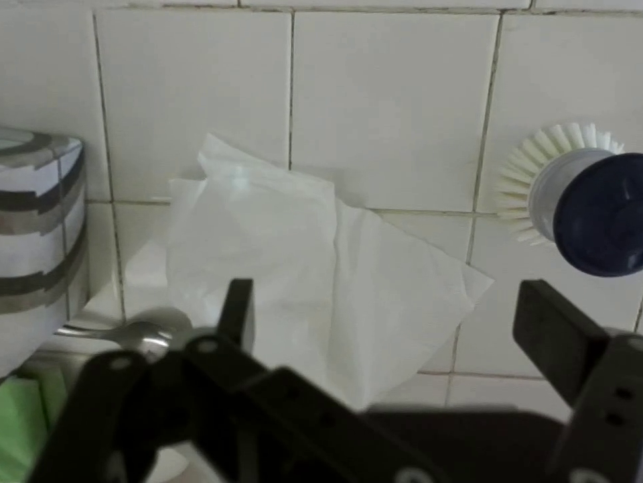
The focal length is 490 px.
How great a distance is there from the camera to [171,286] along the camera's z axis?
31.7 centimetres

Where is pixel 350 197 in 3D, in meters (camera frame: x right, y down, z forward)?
(0.017, -0.027, 0.299)

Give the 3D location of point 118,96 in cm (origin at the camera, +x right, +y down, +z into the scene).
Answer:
(-11.9, -8.4, 28.1)

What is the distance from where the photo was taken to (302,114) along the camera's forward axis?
0.928 feet

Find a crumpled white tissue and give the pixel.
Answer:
[280, 242]

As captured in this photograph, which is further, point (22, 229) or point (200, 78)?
point (200, 78)

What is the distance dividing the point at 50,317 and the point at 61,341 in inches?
2.76

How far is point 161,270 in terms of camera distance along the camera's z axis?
31.5 centimetres

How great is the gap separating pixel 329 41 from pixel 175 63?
0.286 feet

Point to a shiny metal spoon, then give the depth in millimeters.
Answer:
(149,335), 319 millimeters

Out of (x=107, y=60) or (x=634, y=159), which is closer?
(x=634, y=159)

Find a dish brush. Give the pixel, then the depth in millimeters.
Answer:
(621, 215), 222 millimeters

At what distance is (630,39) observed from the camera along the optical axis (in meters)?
0.269

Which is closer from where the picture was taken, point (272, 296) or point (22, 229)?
point (22, 229)

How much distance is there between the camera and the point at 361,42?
0.887ft

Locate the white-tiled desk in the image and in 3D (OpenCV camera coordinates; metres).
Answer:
(394, 100), at (0.041, -0.079, 0.280)

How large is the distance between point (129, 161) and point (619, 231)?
26.1cm

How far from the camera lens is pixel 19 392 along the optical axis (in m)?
0.318

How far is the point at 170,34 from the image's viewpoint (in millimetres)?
270

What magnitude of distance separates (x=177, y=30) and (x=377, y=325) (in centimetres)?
21.6

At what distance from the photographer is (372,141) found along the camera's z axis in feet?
0.944
